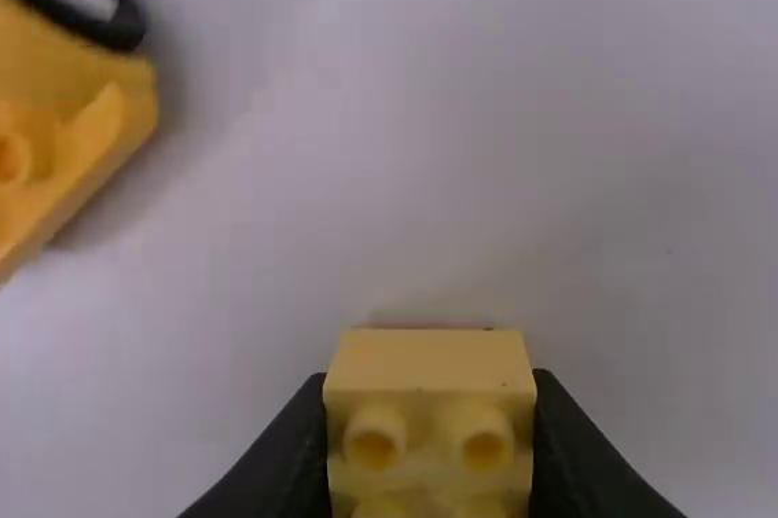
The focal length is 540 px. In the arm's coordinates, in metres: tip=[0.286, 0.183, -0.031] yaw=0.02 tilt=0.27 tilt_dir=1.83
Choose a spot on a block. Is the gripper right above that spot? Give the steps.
Block: at (430, 356)
Where the gripper would land: (433, 403)
Error right in the image ≈ 0.000 m
Error up in the image ≈ 0.013 m
Image right, in the arm's axes = (cos(yaw), sin(yaw)) = (cos(0.02), sin(0.02)) = (1.000, 0.020)
Image up, in the arm's axes = (-sin(yaw), cos(yaw)) = (-0.020, 1.000)
Move = error right × image right + error up × image up = 0.000 × (1.000, 0.020) + 0.013 × (-0.020, 1.000) = (0.000, 0.013) m
Target = tip + move = (0.286, 0.183) + (0.000, 0.013) = (0.286, 0.196) m
Distance to move = √(0.000² + 0.013²) = 0.013 m
Lined up (within 0.02 m)? 0.013 < 0.02, so yes
